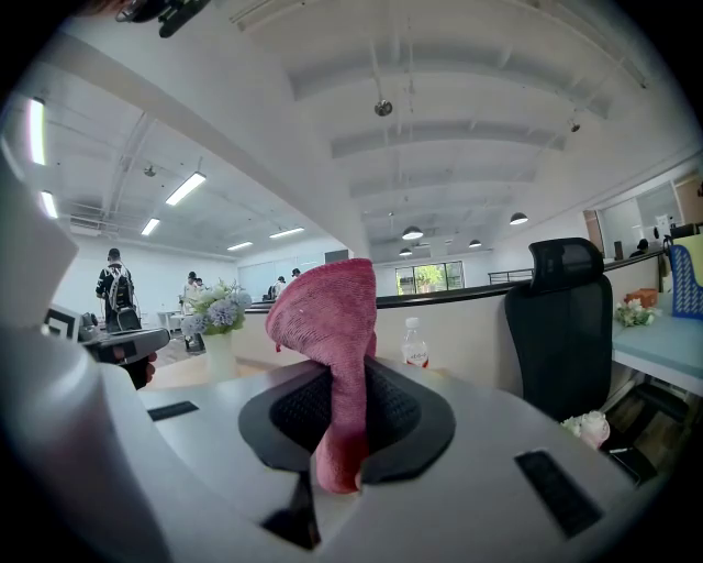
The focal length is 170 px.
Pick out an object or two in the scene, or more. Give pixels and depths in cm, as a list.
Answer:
- pink cloth (330,318): 9.5 cm

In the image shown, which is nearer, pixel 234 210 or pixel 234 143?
pixel 234 143

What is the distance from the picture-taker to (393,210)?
4.63m

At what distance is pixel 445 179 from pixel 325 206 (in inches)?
120.08

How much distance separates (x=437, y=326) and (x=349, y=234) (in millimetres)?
3616

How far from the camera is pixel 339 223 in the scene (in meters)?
3.21

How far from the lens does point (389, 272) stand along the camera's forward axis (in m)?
6.15

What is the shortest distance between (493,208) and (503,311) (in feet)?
19.79

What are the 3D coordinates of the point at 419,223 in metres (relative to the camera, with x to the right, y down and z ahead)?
(2.244, -1.830, 5.256)

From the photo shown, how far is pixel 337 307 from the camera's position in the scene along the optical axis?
0.316 feet

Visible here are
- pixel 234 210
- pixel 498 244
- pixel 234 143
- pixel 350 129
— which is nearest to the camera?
pixel 234 143

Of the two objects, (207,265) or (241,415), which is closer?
(241,415)

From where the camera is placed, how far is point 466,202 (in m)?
4.15

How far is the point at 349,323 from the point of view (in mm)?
96

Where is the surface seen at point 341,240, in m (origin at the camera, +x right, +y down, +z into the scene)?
(-0.241, -0.771, 3.350)

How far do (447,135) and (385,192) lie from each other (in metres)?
1.92

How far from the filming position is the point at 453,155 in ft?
8.58

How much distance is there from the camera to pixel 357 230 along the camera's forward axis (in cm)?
471.4
